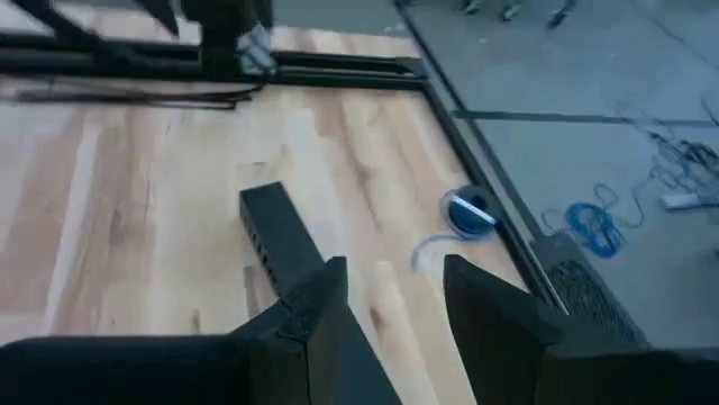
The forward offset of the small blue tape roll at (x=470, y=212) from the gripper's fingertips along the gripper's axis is 14.8 inches.
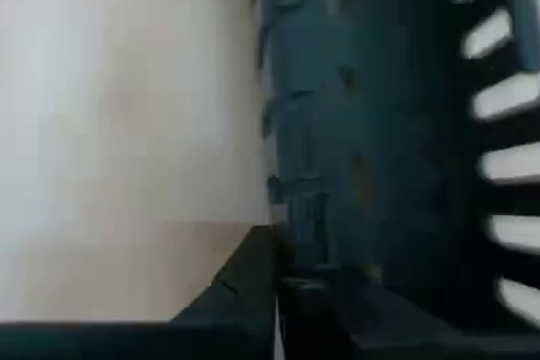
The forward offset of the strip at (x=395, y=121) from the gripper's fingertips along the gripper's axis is 0.7 inches.
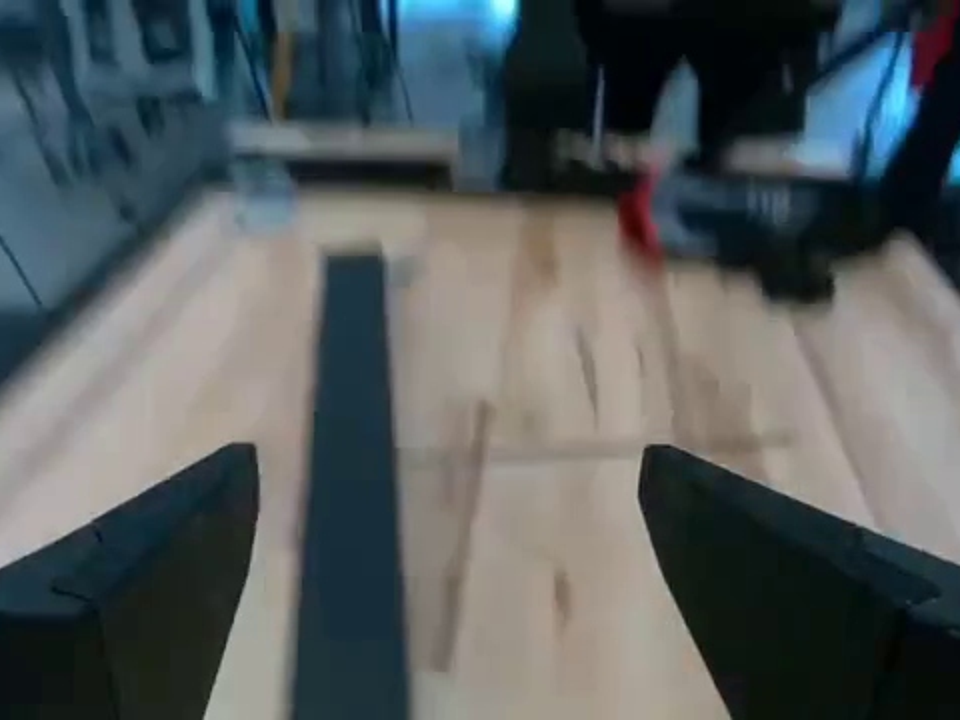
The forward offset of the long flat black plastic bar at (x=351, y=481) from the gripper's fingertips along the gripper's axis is 8.4 inches.
